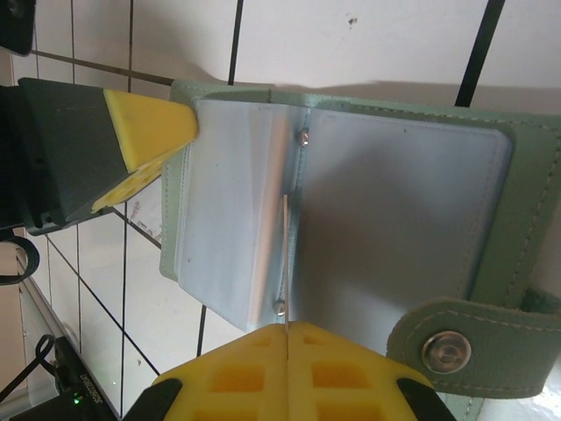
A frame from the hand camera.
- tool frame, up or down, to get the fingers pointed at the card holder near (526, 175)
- It's up.
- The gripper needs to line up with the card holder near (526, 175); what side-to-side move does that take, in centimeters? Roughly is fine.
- From here, 6 centimeters to the right.
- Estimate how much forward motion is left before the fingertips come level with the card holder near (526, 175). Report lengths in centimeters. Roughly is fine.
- Around 1 centimeter to go.
